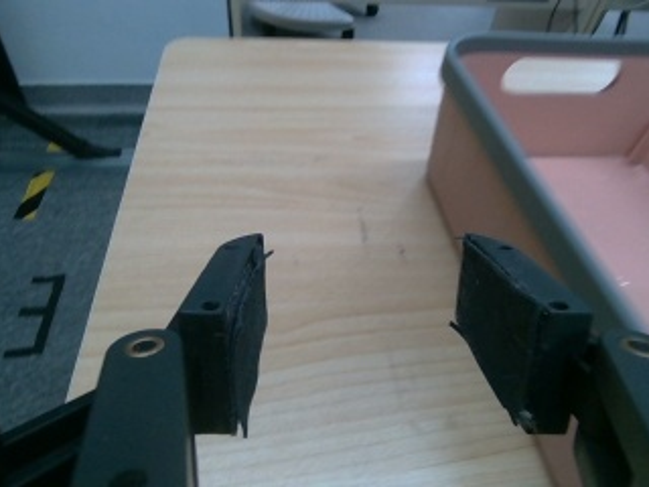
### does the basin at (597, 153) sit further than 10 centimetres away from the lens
Yes.

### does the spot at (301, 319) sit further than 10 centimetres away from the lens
Yes.

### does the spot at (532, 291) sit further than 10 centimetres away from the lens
No.

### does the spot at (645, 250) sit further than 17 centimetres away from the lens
Yes.

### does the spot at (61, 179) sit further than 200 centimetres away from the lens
No.

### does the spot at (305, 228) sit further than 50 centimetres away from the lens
No.

